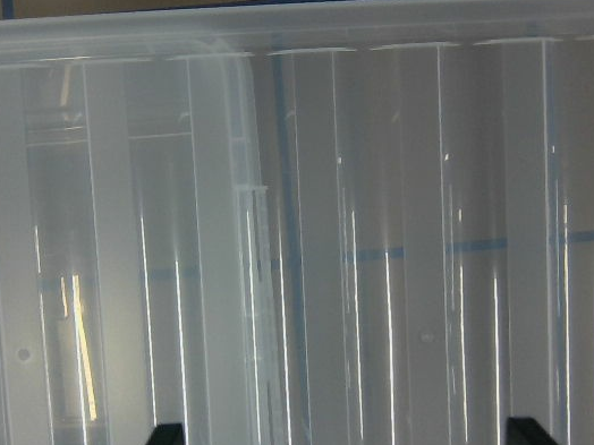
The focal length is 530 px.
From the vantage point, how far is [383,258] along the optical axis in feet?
1.63

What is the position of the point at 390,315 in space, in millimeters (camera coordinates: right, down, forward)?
(89, 88, 497)

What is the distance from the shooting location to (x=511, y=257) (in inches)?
19.57

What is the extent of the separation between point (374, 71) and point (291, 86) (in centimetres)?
7.7

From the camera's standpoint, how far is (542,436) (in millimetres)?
129

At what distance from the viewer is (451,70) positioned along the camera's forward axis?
49.2cm

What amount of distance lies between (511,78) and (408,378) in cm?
29.8

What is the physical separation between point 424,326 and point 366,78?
23.9 cm

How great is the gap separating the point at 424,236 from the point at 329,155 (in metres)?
0.12

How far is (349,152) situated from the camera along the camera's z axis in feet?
1.62

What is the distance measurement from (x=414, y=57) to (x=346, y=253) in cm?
19.1

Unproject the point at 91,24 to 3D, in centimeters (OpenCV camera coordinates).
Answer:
(-11.6, -11.2, 30.3)

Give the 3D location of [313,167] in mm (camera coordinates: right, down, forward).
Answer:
(15, -52, 492)

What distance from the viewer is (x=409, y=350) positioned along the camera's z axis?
0.50 metres

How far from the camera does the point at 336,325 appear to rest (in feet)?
1.63

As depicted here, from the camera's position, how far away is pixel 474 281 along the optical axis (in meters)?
0.50

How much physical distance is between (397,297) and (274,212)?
0.14 metres

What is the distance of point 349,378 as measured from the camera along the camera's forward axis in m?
0.50
